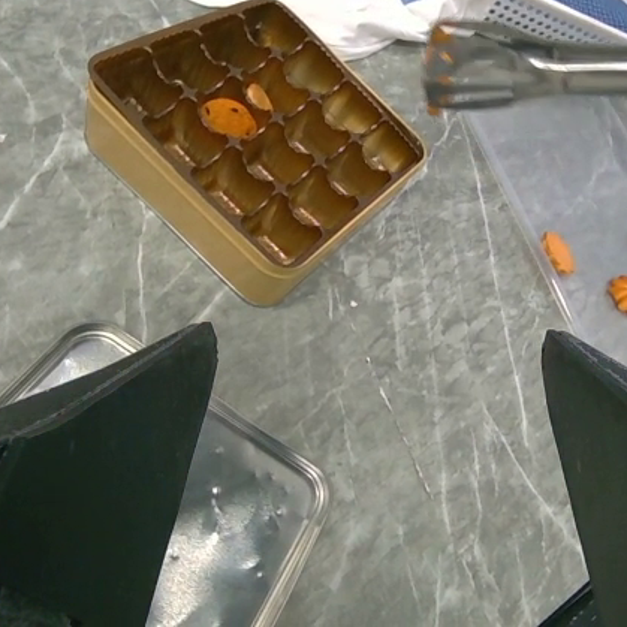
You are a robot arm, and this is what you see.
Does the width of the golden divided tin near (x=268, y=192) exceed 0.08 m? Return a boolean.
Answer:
True
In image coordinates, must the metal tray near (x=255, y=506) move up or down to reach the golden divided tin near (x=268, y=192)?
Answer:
Up.
